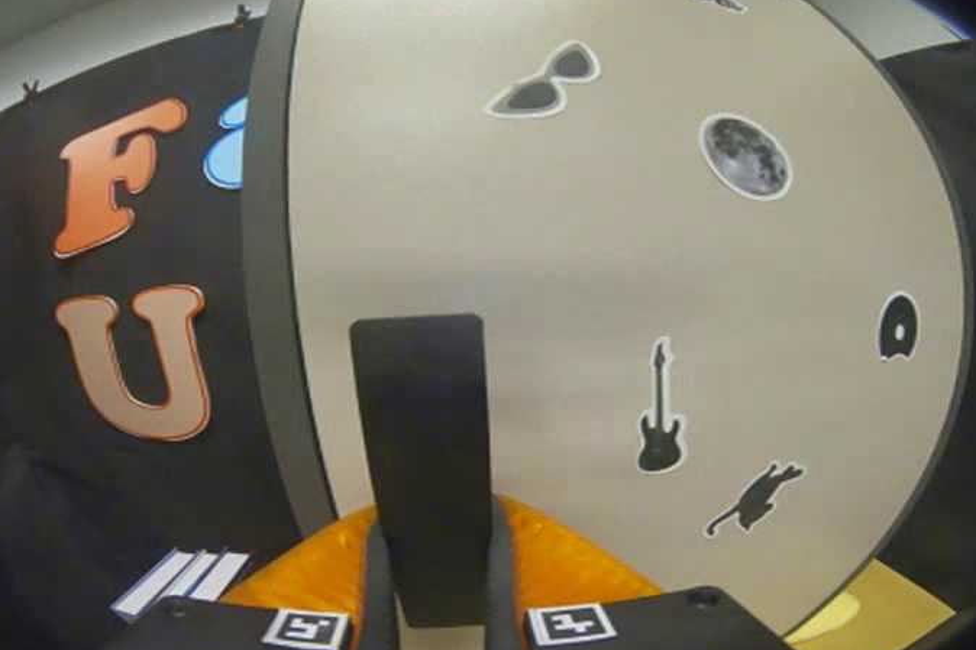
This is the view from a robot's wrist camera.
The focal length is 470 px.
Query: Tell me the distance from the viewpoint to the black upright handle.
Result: 10.7 centimeters.
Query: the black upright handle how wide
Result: 2.9 centimeters.
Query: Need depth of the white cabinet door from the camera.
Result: 14.2 centimeters.
